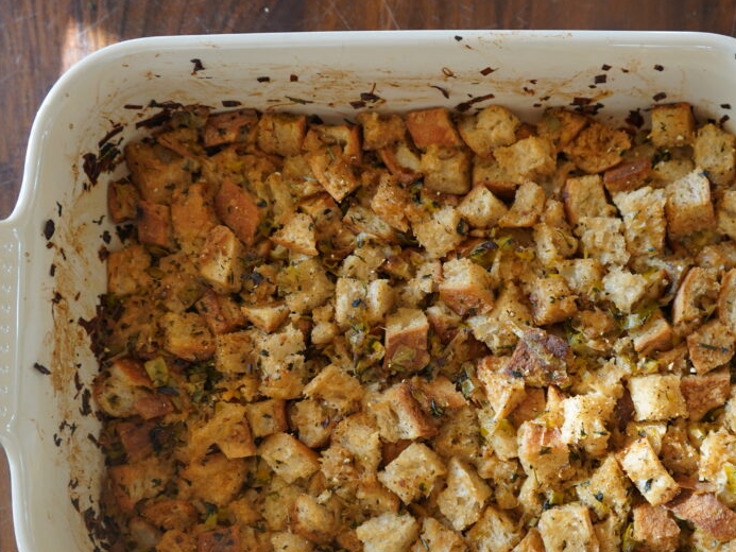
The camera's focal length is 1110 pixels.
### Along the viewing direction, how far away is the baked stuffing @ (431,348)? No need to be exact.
47 cm

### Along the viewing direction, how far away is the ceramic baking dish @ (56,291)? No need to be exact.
44 cm

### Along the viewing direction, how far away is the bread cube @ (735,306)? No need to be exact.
46 cm

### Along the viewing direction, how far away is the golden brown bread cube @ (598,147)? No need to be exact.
47 cm

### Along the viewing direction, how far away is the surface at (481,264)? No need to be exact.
47 cm

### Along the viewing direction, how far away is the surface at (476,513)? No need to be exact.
45 cm

